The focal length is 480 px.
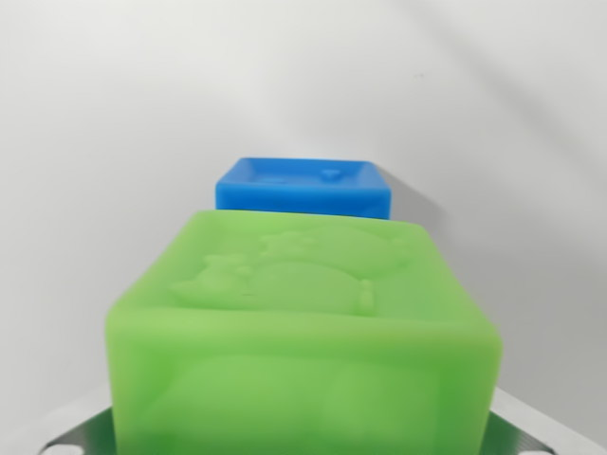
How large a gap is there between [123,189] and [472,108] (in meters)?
0.144

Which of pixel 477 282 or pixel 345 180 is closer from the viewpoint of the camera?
pixel 345 180

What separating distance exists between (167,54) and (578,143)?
0.541 feet

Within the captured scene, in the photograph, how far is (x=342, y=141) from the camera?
0.193 meters

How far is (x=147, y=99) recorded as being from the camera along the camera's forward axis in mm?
188

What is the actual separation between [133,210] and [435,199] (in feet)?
0.413

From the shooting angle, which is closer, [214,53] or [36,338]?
[214,53]

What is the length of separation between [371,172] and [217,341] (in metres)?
0.117

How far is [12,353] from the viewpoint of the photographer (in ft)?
0.719

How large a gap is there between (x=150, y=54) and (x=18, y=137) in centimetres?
6.4

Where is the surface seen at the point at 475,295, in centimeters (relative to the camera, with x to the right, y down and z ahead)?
(7.2, 2.9, 21.1)

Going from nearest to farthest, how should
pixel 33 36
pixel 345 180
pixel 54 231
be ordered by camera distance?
pixel 345 180 → pixel 33 36 → pixel 54 231

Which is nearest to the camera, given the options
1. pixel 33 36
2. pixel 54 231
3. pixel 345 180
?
pixel 345 180

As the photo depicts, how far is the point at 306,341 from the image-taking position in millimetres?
73

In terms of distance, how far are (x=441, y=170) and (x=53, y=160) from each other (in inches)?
6.18

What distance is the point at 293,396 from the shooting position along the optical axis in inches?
3.01

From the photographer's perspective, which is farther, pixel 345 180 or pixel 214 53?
pixel 214 53

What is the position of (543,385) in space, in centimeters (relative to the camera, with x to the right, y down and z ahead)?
(10.8, 7.2, 22.4)

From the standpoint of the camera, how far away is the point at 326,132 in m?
0.192

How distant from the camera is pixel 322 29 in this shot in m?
0.181

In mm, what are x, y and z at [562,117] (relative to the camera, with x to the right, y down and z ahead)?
(99, -44, 191)

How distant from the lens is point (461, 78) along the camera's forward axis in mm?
186

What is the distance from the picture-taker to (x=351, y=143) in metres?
0.193
